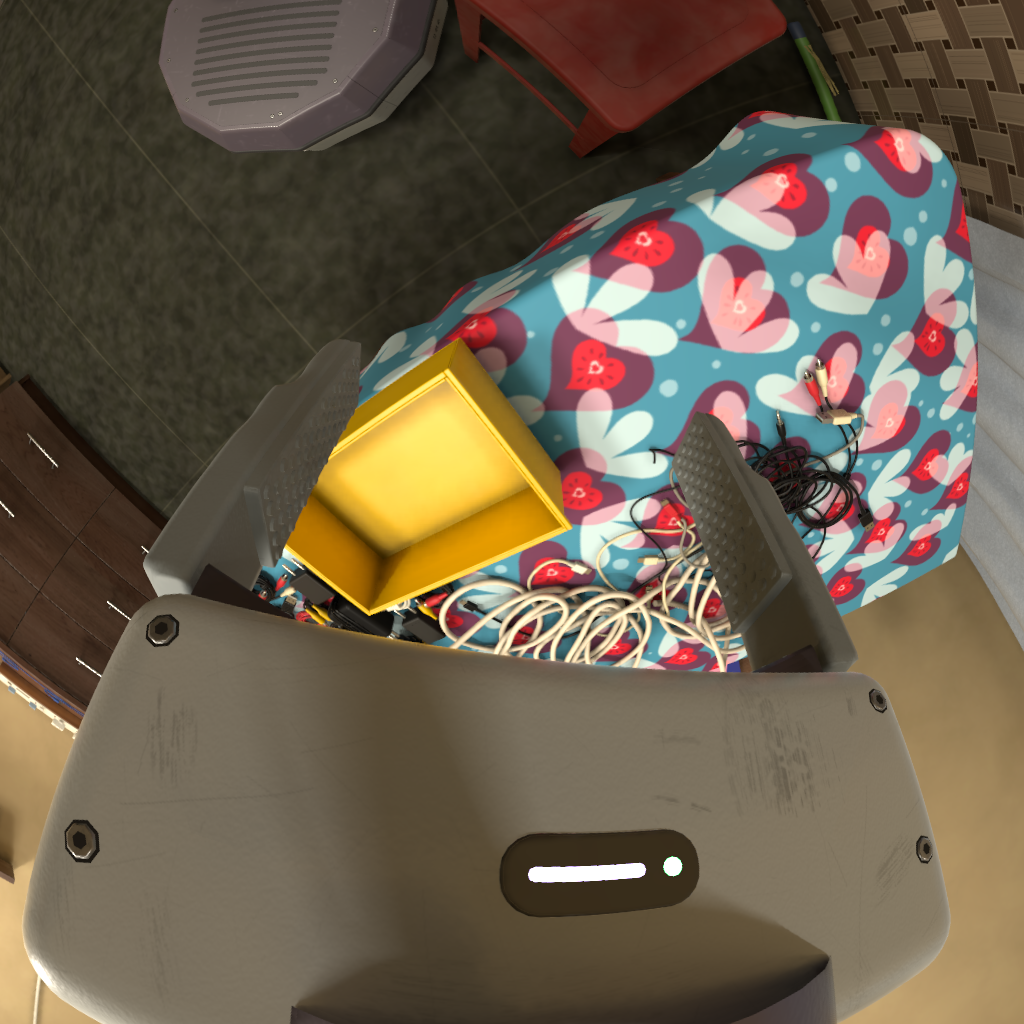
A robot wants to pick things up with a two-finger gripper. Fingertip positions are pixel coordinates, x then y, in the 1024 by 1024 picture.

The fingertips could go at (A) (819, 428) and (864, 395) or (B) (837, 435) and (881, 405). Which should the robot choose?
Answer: A

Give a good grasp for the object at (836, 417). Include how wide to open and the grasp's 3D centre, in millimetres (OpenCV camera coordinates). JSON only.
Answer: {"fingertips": [[814, 428], [838, 378]], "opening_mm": 52, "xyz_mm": [272, -94, 342]}

